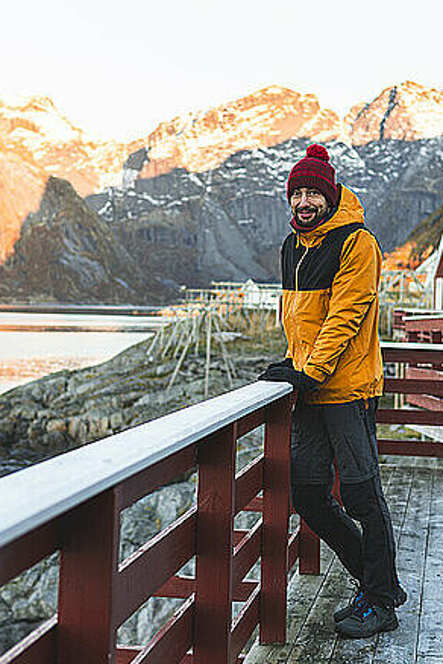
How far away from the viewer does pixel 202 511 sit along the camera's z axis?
7.11ft

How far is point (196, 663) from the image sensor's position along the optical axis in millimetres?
2239

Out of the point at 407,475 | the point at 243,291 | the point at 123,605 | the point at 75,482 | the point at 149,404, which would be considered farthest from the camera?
the point at 243,291

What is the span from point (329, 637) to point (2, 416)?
35.2m

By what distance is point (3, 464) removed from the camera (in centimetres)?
3198

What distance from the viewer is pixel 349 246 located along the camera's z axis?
3085 mm

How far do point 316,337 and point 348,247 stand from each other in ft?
1.09

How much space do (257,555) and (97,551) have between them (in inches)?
74.4

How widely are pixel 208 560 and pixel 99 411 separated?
29539 mm

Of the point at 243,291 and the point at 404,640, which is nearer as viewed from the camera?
the point at 404,640

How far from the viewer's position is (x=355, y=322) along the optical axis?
10.1 feet

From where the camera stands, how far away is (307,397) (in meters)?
3.24

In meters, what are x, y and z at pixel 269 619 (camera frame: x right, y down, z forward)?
(0.17, 1.00, 3.21)

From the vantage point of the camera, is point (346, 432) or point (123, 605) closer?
point (123, 605)

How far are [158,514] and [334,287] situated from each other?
379 inches

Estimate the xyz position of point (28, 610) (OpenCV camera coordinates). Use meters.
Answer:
(-2.33, 3.35, 11.19)

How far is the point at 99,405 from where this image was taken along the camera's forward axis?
31939 millimetres

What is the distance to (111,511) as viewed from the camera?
4.38 ft

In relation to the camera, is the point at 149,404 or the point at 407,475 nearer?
the point at 407,475

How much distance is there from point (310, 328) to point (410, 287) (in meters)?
44.0

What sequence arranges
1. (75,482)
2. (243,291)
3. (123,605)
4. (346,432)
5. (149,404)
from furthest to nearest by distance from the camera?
(243,291) > (149,404) > (346,432) > (123,605) > (75,482)

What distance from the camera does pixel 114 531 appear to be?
1.34m

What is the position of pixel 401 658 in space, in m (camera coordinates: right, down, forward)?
(0.61, 1.11, 3.12)
